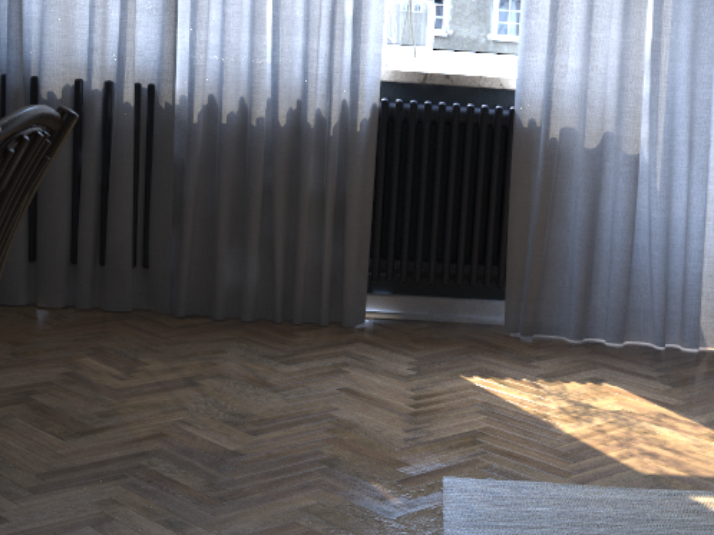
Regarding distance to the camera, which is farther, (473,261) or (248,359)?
(473,261)

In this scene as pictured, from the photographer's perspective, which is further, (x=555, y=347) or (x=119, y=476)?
(x=555, y=347)

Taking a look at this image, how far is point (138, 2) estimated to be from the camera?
4.09 meters

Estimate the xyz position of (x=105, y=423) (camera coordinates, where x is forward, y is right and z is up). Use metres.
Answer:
(3.04, -0.58, -0.36)

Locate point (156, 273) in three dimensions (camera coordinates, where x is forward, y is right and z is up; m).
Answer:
(4.20, -0.64, -0.02)

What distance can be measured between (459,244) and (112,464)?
1685mm

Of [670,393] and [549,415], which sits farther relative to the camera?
[670,393]

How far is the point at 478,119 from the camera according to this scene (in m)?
4.11

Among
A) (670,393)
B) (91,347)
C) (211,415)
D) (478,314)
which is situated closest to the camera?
(211,415)

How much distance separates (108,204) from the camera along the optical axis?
4151 mm

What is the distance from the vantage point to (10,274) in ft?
13.8

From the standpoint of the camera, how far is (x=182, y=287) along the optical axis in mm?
4154

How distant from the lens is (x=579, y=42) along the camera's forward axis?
3987mm

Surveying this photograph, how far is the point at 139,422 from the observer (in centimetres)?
307

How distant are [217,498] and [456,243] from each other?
1.89 meters

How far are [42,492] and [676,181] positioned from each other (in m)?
2.30

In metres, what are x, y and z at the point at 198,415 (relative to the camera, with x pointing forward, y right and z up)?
(3.14, -0.38, -0.36)

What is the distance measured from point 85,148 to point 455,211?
3.98 feet

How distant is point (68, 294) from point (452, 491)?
199cm

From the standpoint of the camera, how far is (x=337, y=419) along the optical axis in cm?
315

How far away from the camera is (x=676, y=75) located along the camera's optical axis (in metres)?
3.96

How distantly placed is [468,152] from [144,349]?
119 cm

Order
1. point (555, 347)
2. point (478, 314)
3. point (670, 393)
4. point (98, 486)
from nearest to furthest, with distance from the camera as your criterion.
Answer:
point (98, 486), point (670, 393), point (555, 347), point (478, 314)
